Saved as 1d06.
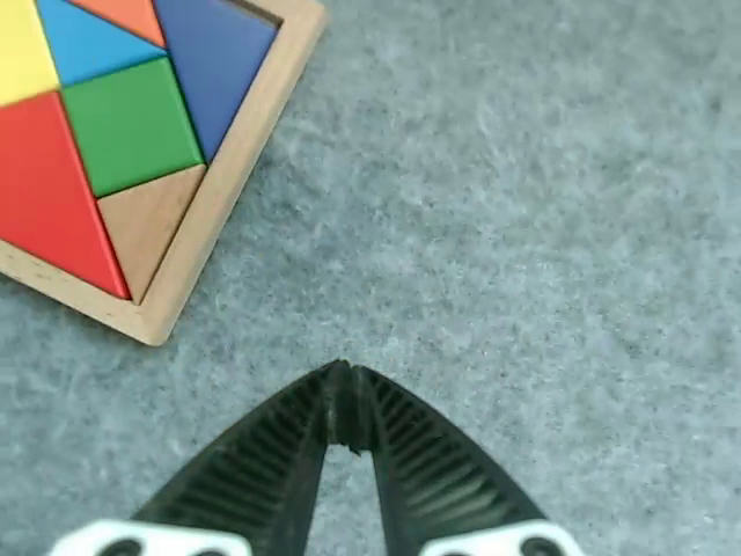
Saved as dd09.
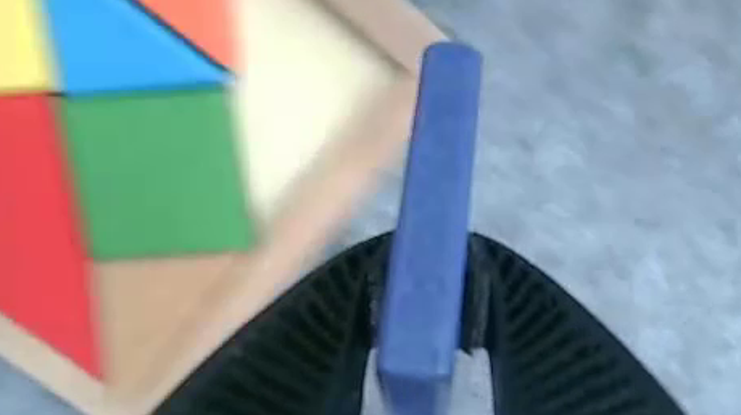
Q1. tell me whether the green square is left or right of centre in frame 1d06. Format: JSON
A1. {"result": "left"}

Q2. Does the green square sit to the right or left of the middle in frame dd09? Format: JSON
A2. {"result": "left"}

